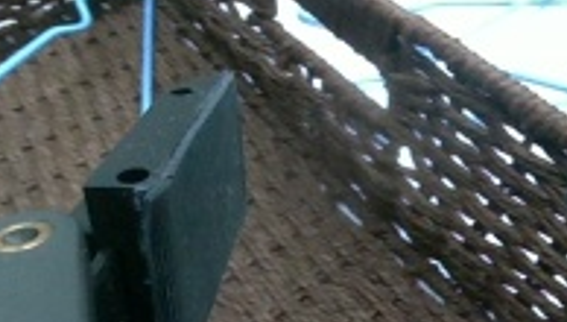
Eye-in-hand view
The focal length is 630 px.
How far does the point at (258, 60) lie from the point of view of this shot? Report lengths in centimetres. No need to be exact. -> approximately 30 centimetres
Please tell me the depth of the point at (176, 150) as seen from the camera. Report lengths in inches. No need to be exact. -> approximately 3 inches
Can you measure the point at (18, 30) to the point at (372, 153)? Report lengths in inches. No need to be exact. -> approximately 9 inches
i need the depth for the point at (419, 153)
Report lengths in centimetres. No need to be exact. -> approximately 24 centimetres
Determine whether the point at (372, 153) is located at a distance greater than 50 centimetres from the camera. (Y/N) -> N
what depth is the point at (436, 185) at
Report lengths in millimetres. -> approximately 232 millimetres
